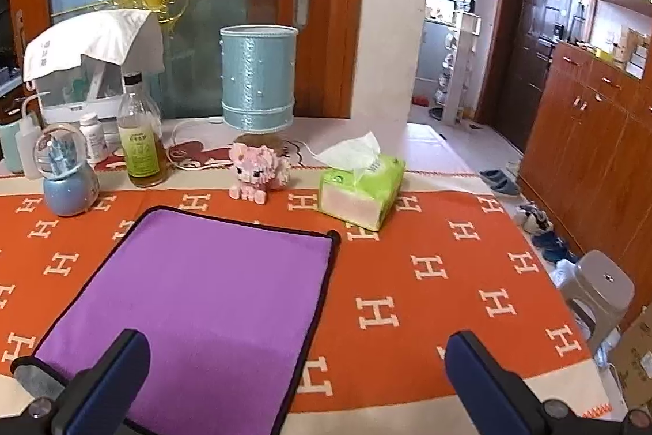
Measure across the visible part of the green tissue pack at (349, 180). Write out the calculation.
Physical size: about 11.3 cm
Opposite edges: (323, 171), (395, 198)
Size in the image = sqrt((395 - 323)^2 + (198 - 171)^2) = 77 px
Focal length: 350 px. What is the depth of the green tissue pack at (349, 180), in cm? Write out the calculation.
Depth = focal length * physical size / size in the image = 350 * 11.3 / 77 = 51.4 cm
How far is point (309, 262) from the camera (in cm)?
44.8
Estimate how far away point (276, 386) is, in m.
0.318
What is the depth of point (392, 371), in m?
0.337
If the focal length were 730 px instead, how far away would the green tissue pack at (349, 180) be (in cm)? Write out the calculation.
Depth = focal length * physical size / size in the image = 730 * 11.3 / 77 = 107.1 cm
